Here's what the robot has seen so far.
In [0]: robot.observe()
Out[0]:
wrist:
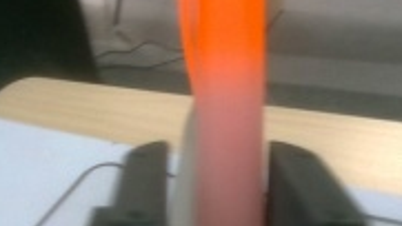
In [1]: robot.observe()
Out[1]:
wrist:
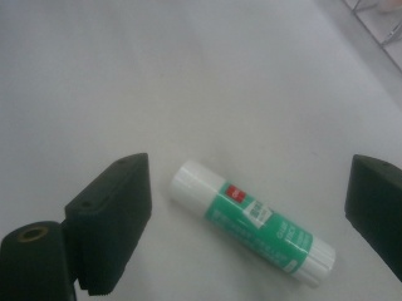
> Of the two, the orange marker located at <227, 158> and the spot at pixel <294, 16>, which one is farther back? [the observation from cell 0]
The spot at pixel <294, 16>
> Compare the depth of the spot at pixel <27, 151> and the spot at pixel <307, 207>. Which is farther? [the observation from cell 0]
The spot at pixel <27, 151>
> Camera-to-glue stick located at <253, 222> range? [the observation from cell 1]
14.2 cm
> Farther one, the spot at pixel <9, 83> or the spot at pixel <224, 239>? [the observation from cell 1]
The spot at pixel <9, 83>
